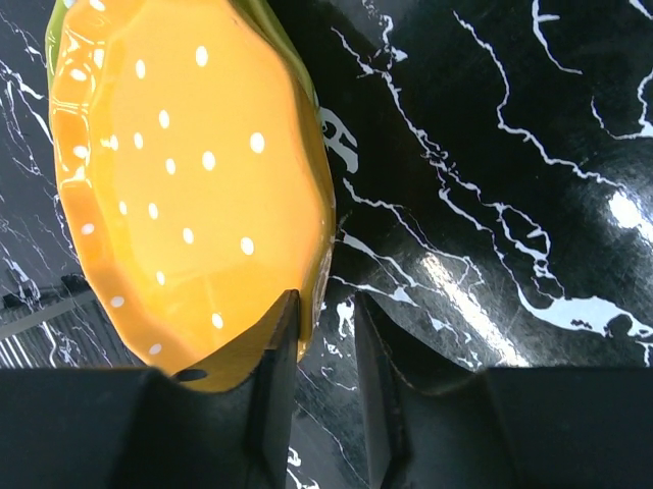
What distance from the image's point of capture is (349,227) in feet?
0.614

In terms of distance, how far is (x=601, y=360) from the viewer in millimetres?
149

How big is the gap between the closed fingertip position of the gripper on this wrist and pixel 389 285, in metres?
0.047

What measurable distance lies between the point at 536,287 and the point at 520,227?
0.025 m

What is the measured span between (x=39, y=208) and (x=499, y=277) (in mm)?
370

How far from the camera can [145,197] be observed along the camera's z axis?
0.705ft

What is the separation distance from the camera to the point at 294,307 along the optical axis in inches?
5.06

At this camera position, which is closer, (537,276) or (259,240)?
(537,276)

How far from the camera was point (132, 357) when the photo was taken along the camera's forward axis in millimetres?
344

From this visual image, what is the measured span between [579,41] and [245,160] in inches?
4.89

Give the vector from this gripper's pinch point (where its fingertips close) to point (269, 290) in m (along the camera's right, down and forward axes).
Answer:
(-0.026, -0.001, 0.031)

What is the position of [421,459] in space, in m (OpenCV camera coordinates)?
(0.013, 0.030, 0.056)

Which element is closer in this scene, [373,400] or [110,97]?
[373,400]

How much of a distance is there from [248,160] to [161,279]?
102mm

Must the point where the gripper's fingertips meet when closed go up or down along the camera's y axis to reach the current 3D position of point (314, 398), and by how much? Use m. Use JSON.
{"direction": "down", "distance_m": 0.071}

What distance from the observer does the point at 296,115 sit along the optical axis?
0.475 ft

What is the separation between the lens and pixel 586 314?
14.6 centimetres

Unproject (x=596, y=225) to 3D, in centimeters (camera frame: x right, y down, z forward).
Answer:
(9.1, -0.8, 13.6)

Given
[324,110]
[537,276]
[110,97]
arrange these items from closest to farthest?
[537,276] < [324,110] < [110,97]

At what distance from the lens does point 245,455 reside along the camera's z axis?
60 mm

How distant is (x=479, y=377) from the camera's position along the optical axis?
3.7cm

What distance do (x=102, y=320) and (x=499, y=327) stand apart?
329mm

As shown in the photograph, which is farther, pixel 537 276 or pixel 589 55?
pixel 537 276

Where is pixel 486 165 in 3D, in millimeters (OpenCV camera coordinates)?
(58, -31, 147)

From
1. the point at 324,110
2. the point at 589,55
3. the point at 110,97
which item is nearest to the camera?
the point at 589,55

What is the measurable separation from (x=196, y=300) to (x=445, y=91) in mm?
157

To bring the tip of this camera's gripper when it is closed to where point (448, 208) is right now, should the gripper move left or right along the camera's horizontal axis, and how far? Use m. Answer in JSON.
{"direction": "right", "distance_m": 0.049}
